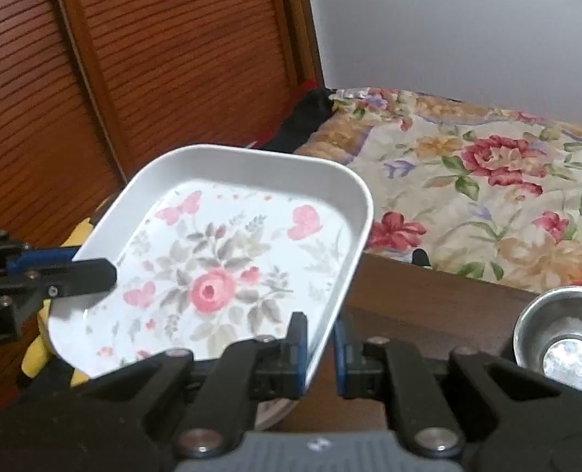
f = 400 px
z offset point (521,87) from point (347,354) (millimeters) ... 1576
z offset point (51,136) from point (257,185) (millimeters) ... 521
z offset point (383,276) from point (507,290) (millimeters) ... 58
